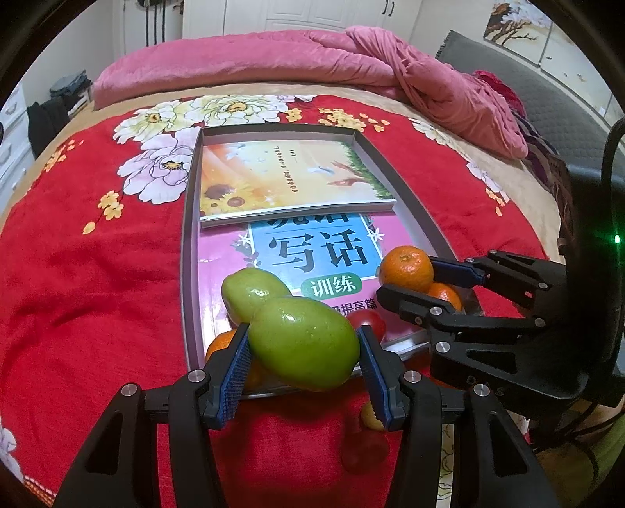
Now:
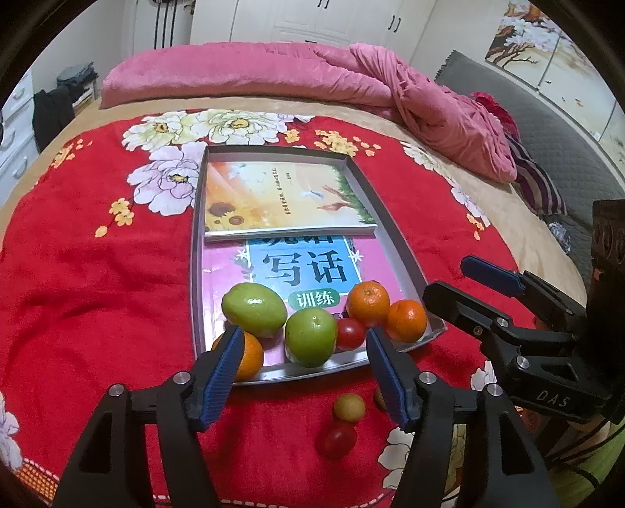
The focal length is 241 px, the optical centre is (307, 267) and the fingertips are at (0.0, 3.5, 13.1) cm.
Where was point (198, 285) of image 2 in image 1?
[192, 278]
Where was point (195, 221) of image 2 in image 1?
[189, 206]
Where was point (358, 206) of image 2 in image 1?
[373, 181]
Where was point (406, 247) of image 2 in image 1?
[432, 223]
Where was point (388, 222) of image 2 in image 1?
[407, 196]
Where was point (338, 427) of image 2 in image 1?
[366, 437]
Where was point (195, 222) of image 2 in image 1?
[189, 206]
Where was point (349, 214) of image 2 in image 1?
[363, 189]
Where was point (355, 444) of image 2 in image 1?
[387, 455]
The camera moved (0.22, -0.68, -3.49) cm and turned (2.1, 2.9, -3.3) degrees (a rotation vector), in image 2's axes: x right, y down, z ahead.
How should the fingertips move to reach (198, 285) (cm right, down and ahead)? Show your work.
Same point in image 1: (192, 278)
Lens distortion: small
With the camera's turn undone = (192, 278) rotated by (-2.1, -2.9, 3.3) degrees = (176, 280)
Disparity in x = 176 - 198 = -22 px
Pixels from centre = 176 - 307 = -131 px
Depth = (focal length * move right - pixels from centre * move ahead) / disparity = (241 * 0.22 - (-131) * (-3.49)) / (-22) = (53.02 - 457.19) / (-22) = -404.17 / (-22) = 18.4 cm
Right of the camera: about -9.0 cm
Down from the camera: about 1.5 cm
Offset = (right, down, depth) - fingertips = (-9.0, 1.5, 18.4) - (0.0, 3.5, 13.1) = (-9.0, -2.0, 5.3) cm
Between the fingers? no
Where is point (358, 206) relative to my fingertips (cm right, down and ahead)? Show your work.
Same point in image 1: (373, 181)
Lens distortion: too large to triangulate
Estimated depth: about 30.8 cm
Right of the camera: about 6.7 cm
Down from the camera: about -8.0 cm
Offset = (right, down, depth) - fingertips = (6.7, -8.0, 30.8) - (0.0, 3.5, 13.1) = (6.7, -11.5, 17.7) cm
Between the fingers? no
